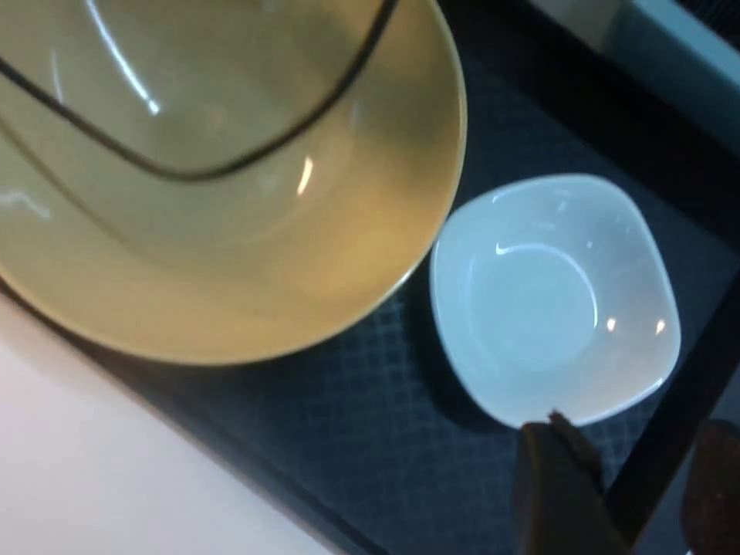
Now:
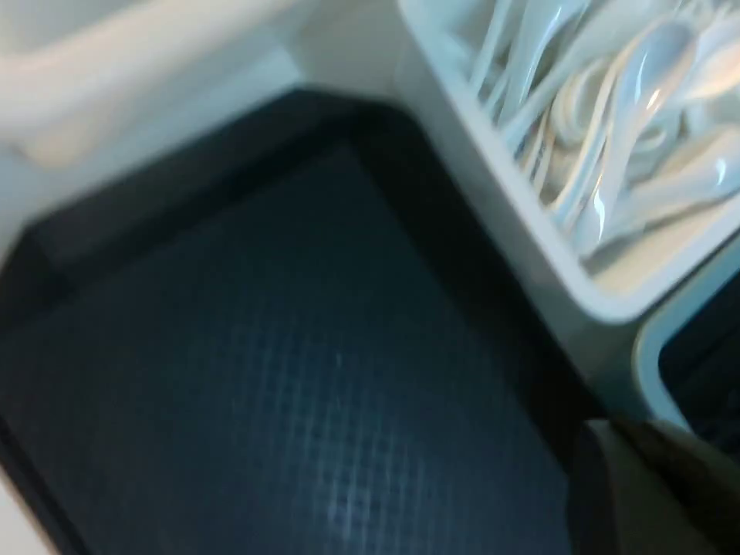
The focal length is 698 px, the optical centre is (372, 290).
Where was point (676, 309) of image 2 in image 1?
out of view
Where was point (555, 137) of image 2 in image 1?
out of view
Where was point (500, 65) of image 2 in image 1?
out of view
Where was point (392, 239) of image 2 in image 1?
out of view
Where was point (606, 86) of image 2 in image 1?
out of view
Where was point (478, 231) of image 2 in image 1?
out of view
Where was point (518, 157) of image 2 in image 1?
out of view
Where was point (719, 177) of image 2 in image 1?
out of view
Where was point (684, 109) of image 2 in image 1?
out of view
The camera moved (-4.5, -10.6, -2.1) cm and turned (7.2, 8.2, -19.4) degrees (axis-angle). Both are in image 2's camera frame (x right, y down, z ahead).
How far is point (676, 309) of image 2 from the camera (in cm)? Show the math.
In image 1: out of view, so can't triangulate
Depth: about 39.5 cm
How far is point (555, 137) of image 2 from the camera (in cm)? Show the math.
In image 1: out of view, so can't triangulate
Depth: about 43.0 cm
